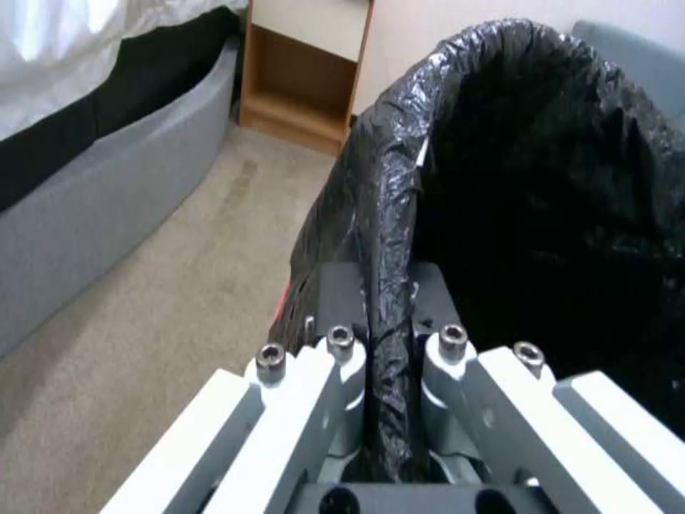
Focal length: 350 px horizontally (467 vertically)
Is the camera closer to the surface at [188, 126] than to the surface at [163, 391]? no
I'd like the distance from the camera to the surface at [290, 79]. about 147.0 cm
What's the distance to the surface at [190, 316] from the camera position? about 66.1 cm
